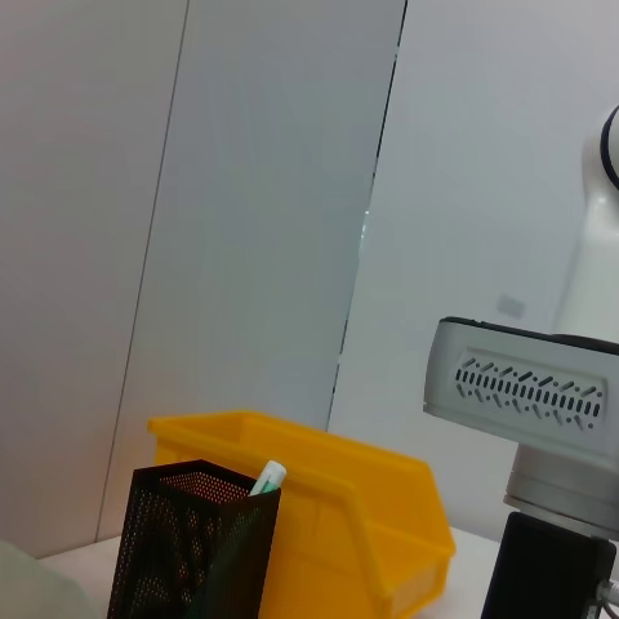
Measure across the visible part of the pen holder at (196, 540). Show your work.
Physical span ≈ 9.5 cm
Edges: (123, 533), (267, 559)
Span in the image = √((267 − 123)² + (559 − 533)²) = 146 px
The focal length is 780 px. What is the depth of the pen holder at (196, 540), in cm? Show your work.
Distance from the camera = focal length × physical span / span in the image = 780 × 9.5 / 146 = 50.8 cm
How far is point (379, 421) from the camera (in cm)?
99.4
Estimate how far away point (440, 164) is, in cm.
97.1
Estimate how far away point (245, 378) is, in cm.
83.0
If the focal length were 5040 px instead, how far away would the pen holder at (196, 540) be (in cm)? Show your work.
Distance from the camera = focal length × physical span / span in the image = 5040 × 9.5 / 146 = 327.9 cm
